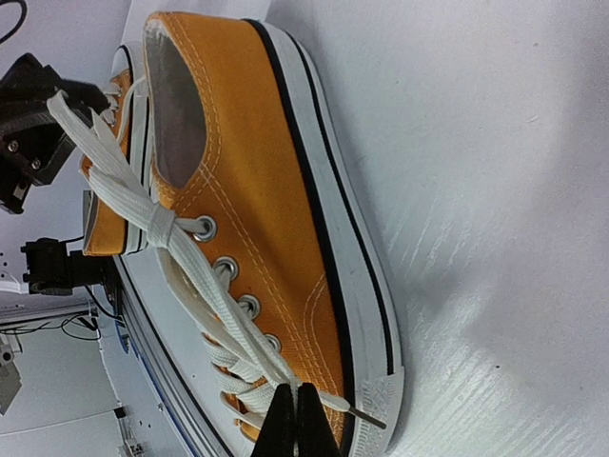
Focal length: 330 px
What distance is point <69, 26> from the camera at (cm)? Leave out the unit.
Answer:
40.5
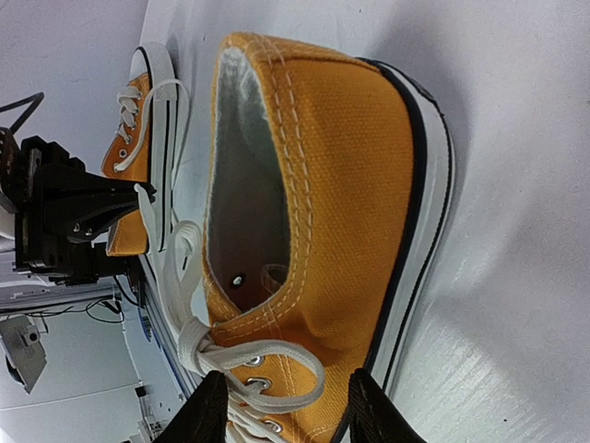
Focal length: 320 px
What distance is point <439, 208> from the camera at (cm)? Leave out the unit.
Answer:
8.6
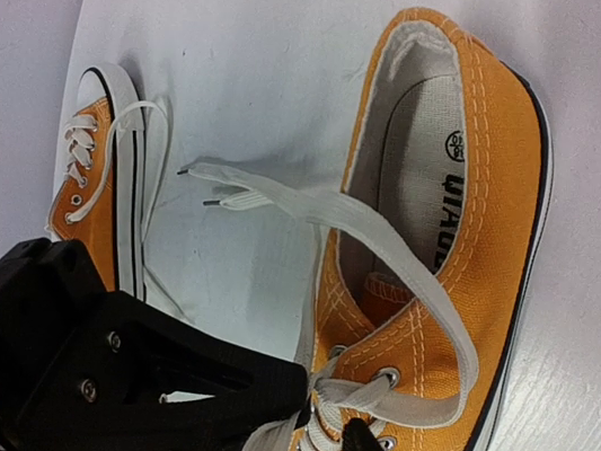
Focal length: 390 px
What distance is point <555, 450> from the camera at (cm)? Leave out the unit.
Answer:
12.0
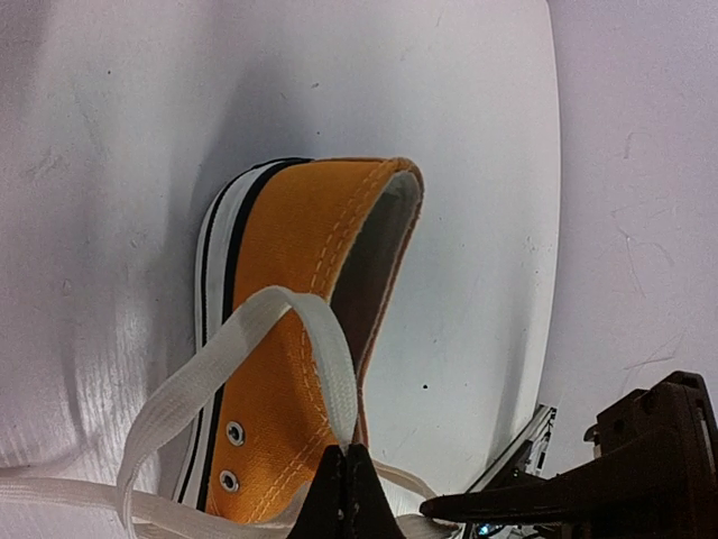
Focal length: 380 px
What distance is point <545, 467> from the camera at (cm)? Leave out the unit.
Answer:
56.7
